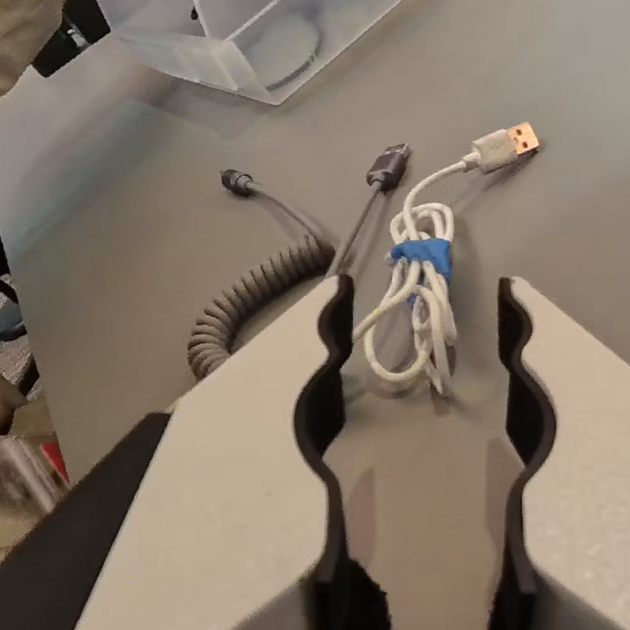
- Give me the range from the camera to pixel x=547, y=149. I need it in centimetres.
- Close to 26.5 centimetres.
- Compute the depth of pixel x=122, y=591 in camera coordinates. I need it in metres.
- Estimated at 0.073 metres.
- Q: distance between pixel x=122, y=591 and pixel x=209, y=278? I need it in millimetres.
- I get 273 millimetres.
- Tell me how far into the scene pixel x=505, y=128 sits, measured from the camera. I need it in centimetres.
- The depth is 29.2 centimetres.
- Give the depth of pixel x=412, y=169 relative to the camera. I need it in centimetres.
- Close to 30.9 centimetres.
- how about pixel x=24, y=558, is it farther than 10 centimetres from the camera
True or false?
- false
